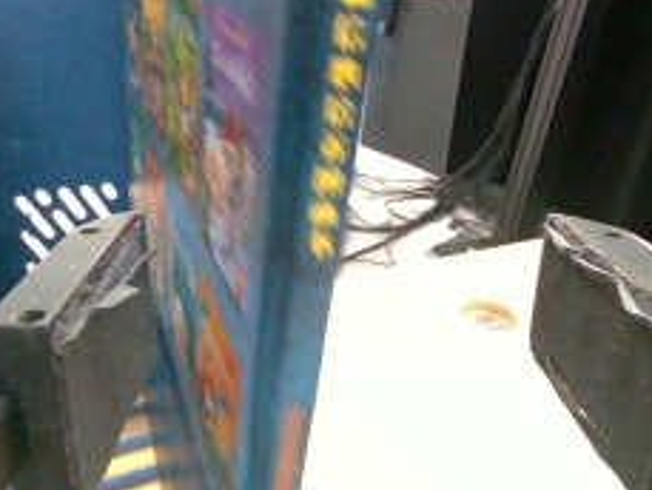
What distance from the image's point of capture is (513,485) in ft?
1.145

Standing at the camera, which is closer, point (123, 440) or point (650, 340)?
point (650, 340)

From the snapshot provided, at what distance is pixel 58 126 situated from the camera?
288 mm

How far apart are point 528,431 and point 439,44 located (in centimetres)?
160.7

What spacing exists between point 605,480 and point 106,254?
359 millimetres

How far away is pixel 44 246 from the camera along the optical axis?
1.036 ft

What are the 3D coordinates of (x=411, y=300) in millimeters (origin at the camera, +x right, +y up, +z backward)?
(69, -45, -504)

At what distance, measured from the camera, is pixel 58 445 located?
0.247 ft

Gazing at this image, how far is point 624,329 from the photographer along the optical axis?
0.085 metres

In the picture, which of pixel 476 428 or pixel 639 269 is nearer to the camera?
pixel 639 269

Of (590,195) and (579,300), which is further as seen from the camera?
(590,195)

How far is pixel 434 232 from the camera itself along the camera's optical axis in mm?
1946

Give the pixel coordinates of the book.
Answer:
[234,209]

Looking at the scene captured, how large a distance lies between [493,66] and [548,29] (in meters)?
0.185

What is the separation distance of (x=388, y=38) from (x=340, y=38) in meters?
2.067

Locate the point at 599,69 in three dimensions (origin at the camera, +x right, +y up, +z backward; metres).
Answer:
(0.655, 0.420, -1.518)

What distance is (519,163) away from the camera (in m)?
1.638

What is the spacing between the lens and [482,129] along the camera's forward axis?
1.836 m
